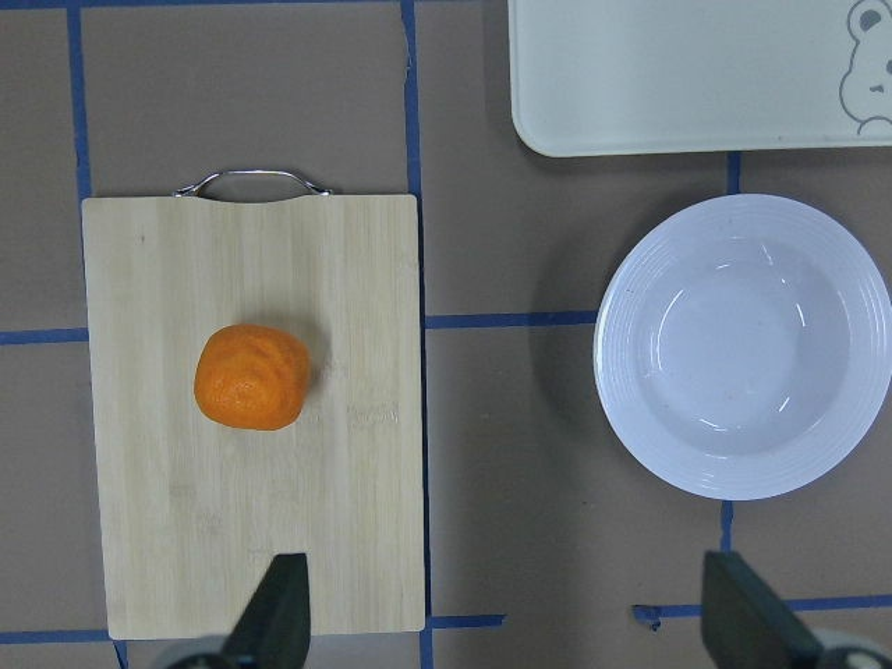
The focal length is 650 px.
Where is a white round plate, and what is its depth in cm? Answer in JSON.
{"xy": [744, 347], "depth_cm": 50.2}
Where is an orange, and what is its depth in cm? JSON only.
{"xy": [252, 375], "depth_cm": 42.4}
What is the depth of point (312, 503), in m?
0.498
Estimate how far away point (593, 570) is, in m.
0.523
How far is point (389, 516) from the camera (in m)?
0.502
